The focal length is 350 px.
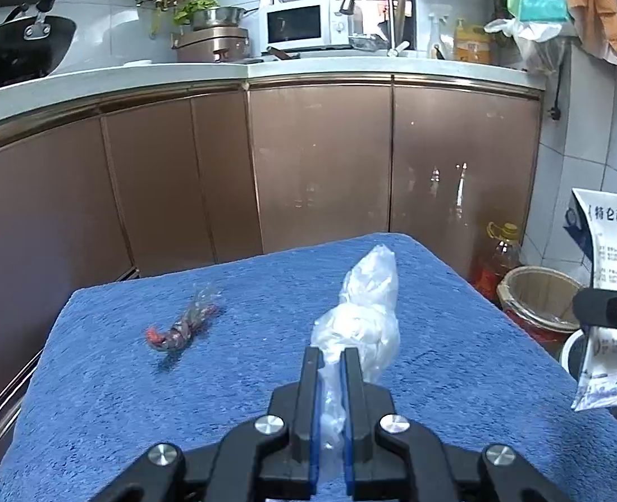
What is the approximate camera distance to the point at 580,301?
5.07 inches

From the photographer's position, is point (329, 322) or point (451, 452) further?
point (329, 322)

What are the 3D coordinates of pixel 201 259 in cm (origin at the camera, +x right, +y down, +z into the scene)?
(-27.6, 2.2, 86.3)

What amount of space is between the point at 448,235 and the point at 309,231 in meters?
0.456

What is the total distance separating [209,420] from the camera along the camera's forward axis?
0.891ft

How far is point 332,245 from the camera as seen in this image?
0.546m

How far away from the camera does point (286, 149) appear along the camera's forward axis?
104.0cm

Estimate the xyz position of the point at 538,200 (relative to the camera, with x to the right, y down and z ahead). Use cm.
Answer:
(66.8, -15.6, 83.7)

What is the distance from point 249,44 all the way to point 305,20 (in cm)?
26.7

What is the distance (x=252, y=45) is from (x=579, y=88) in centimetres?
135.2

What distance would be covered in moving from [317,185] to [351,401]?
3.323 ft

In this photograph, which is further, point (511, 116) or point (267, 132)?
point (267, 132)

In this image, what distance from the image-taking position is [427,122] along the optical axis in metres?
0.891

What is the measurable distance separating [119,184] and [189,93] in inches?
11.94

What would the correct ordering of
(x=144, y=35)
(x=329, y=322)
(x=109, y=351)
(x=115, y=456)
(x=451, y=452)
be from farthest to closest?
(x=144, y=35)
(x=109, y=351)
(x=115, y=456)
(x=329, y=322)
(x=451, y=452)

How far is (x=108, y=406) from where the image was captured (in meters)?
0.279

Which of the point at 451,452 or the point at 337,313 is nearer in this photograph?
the point at 451,452

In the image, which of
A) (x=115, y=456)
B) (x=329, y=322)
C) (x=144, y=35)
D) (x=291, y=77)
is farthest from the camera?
(x=144, y=35)

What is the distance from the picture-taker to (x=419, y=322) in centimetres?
37.0

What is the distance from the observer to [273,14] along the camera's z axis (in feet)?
4.268

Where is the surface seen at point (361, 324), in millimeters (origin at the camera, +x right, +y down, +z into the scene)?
(21, 30, 135)

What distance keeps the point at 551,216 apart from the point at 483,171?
24.8 cm

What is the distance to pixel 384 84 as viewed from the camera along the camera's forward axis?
87.5cm
